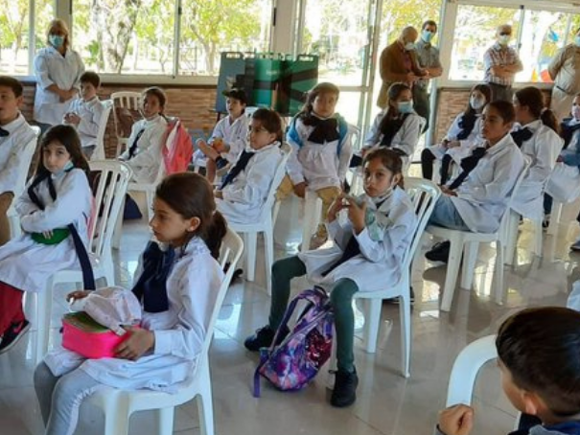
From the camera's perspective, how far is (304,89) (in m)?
6.97

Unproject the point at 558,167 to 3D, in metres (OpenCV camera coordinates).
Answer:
(1.73, -0.33, 5.47)

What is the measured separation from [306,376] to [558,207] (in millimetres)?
3157

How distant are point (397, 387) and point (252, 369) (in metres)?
0.57

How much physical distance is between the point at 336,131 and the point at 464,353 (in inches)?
128

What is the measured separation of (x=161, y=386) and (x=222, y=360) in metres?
1.15

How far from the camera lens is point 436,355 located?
3619 mm

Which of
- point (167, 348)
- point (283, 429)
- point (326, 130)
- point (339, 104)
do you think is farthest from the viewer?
point (339, 104)

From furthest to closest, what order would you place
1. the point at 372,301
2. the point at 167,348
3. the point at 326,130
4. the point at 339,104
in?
1. the point at 339,104
2. the point at 326,130
3. the point at 372,301
4. the point at 167,348

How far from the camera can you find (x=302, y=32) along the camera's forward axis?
8.03 metres

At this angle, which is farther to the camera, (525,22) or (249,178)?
(525,22)

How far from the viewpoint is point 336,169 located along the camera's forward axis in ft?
16.7

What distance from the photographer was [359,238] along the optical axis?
317 cm

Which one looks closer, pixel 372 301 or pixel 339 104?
pixel 372 301

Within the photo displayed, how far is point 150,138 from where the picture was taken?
5.06 meters

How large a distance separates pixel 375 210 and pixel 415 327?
883 millimetres

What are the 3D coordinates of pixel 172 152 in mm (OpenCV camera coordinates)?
(-683, -375, 4933)

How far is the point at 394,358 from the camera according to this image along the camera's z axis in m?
3.54

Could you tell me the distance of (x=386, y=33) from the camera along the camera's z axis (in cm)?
853

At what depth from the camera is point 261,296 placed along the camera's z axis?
421cm

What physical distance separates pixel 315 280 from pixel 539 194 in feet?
7.17

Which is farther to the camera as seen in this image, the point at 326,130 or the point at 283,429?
the point at 326,130

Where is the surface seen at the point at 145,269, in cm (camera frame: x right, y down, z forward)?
(-41, 15, 242)
